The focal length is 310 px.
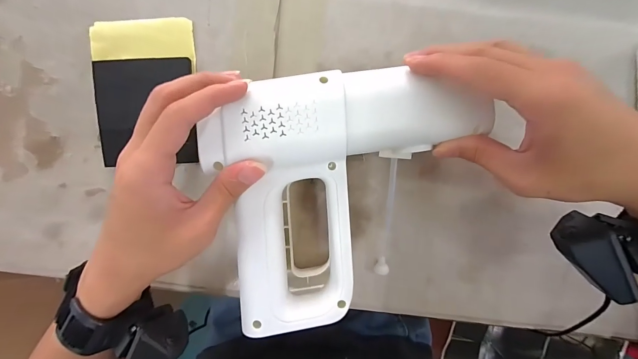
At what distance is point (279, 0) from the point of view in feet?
0.975

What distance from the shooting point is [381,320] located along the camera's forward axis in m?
0.413

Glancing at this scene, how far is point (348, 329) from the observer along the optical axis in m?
0.410

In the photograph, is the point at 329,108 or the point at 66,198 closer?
the point at 329,108

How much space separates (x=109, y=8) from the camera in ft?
1.001

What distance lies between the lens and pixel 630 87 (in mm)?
304

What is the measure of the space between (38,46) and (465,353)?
129.4 centimetres

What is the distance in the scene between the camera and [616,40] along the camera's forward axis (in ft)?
0.981

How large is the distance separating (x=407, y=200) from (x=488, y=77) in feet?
0.505

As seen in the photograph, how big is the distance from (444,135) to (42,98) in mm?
374

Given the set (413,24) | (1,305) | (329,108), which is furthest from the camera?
(1,305)

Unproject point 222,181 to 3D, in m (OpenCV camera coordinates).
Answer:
(-0.064, 0.001, 0.208)

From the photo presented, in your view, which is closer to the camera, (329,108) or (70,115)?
(329,108)

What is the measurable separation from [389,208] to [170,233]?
0.594ft

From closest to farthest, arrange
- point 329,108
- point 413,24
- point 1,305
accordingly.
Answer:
point 329,108 < point 413,24 < point 1,305

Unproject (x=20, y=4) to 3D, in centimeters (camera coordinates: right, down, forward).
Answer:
(-28.0, -16.5, 29.3)

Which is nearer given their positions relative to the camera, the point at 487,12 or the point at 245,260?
the point at 245,260

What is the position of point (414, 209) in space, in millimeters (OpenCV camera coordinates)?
(97, 30, 316)

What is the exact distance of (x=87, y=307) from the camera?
8.46 inches

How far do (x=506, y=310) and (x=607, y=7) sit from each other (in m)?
0.309

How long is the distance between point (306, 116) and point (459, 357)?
1.180 metres

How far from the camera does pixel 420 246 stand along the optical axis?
31.7 cm

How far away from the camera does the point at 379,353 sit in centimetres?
39.4
